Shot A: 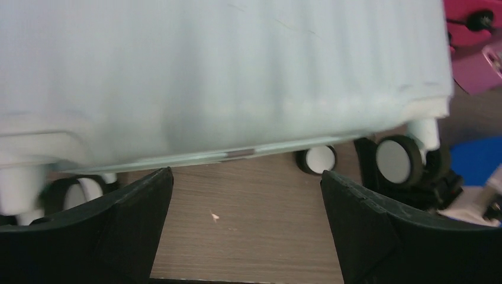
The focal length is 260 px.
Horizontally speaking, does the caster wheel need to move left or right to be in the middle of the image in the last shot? Left
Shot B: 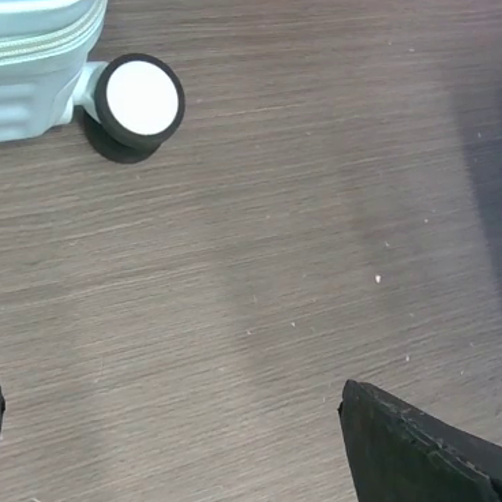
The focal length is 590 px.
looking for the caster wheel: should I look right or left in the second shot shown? Left
